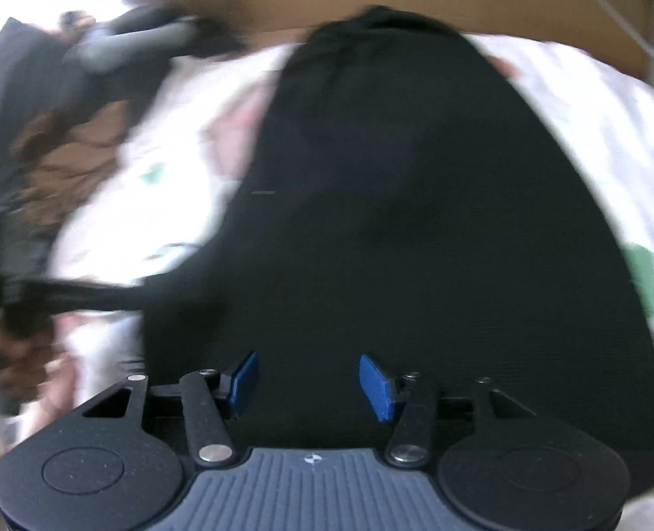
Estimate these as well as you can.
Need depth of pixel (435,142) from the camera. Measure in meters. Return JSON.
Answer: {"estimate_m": 0.235}
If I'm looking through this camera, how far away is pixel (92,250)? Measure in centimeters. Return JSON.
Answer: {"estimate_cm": 38.8}
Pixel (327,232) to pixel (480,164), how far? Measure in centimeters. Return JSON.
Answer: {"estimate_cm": 12.5}
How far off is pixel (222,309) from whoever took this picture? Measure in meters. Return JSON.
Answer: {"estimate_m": 0.237}
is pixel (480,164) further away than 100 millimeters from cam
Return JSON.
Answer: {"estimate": true}
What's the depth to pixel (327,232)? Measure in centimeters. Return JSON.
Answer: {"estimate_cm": 23.4}
